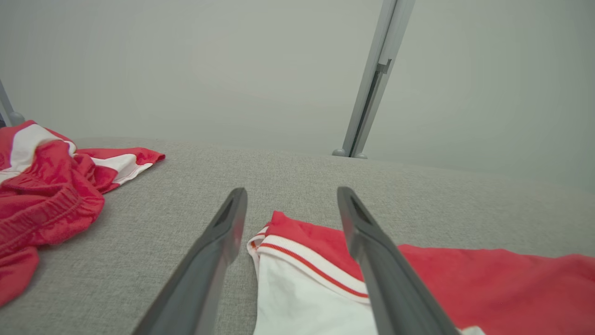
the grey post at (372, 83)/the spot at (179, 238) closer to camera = the spot at (179, 238)
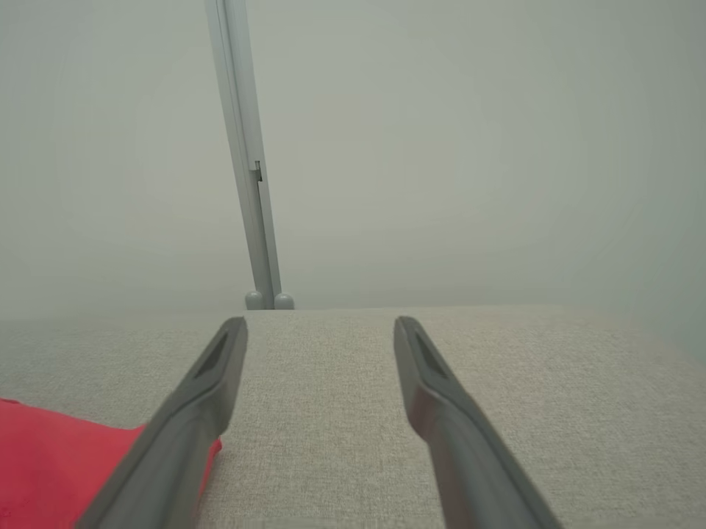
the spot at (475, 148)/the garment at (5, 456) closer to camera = the garment at (5, 456)
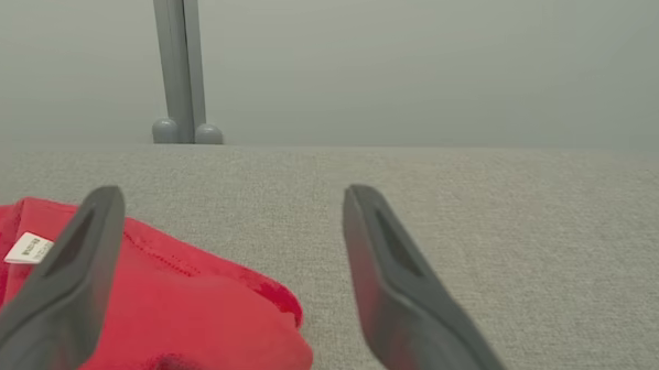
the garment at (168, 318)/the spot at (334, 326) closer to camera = the garment at (168, 318)
